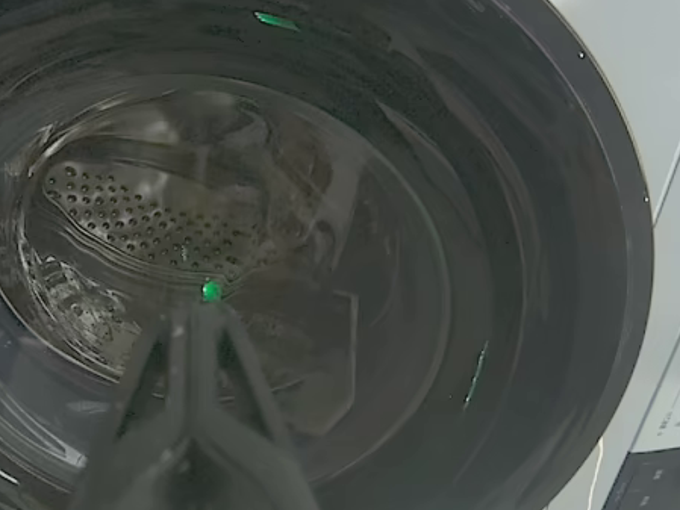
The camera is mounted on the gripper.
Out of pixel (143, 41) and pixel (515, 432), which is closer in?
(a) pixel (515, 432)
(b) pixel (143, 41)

b

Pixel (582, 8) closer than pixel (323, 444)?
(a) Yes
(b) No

a

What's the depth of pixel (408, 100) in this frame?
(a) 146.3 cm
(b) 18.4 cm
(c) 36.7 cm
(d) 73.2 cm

c

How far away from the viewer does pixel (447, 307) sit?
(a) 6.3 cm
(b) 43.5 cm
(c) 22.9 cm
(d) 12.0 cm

b

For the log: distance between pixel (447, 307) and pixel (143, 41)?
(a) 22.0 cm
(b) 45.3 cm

a

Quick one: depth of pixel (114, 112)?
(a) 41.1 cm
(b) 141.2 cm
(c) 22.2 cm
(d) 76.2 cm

a

